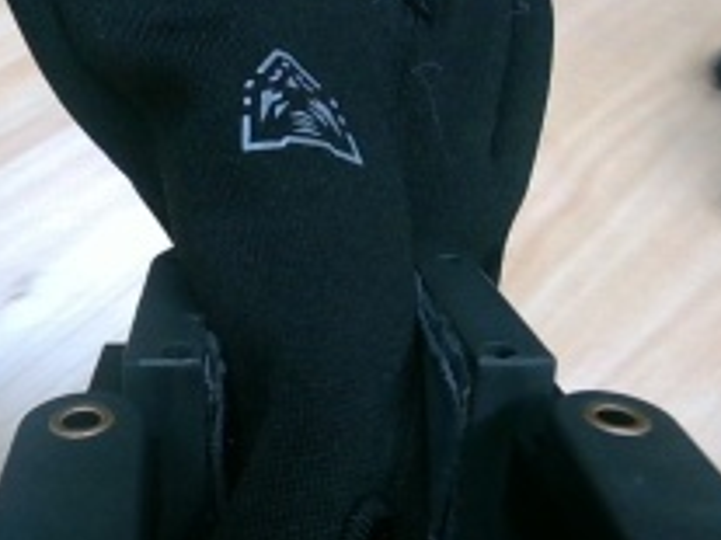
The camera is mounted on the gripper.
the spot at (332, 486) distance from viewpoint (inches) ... 3.3
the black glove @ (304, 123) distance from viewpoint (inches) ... 3.8
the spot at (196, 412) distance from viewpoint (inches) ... 3.3
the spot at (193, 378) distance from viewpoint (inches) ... 3.2
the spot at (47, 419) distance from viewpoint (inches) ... 2.8
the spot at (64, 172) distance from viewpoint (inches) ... 13.2
